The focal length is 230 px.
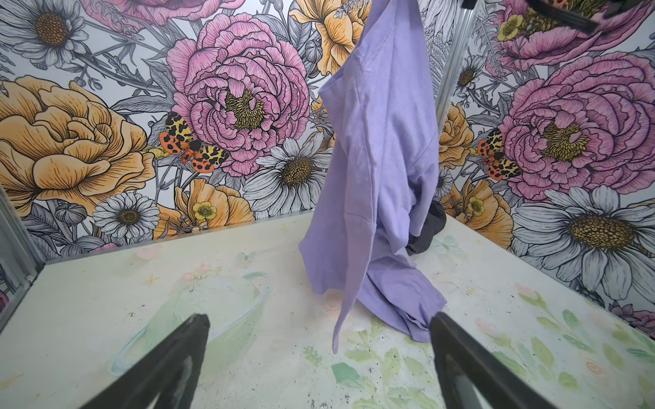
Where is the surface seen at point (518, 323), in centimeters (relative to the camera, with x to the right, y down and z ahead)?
(41.0, 24.3, 47.5)

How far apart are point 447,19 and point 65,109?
1030 mm

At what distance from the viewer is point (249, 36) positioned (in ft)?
1.738

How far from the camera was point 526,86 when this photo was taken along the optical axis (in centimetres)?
64.6

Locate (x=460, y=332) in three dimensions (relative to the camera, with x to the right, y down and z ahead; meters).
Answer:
(0.050, 0.045, 0.081)

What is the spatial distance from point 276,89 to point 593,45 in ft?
2.426

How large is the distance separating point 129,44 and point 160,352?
59.3 centimetres

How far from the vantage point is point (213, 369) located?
0.356 m

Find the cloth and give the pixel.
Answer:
[382,160]

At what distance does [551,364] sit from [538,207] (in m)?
0.421

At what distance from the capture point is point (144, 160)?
1.756 feet

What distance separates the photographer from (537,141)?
2.112 feet

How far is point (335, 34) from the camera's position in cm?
61.3

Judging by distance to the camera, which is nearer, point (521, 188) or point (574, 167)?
point (574, 167)

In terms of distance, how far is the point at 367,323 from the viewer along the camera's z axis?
446 mm

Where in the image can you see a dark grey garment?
(430, 227)

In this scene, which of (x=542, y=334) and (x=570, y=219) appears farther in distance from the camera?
(x=570, y=219)

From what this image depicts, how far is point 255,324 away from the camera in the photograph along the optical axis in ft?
1.388

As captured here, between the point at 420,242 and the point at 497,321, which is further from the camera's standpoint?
the point at 420,242
